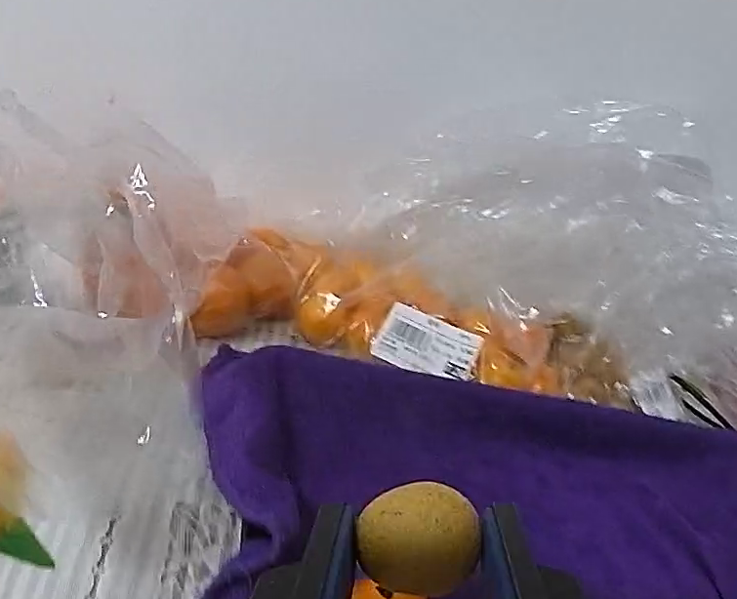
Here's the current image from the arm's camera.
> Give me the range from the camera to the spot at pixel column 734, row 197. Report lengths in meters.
0.421
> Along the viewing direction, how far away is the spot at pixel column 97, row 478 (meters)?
0.225
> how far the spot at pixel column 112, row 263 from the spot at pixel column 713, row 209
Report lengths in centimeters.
42.2
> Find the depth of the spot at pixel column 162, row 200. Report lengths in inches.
8.3
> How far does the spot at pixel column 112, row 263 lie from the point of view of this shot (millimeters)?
199
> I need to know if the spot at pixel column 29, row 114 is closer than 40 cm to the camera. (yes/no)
Yes.
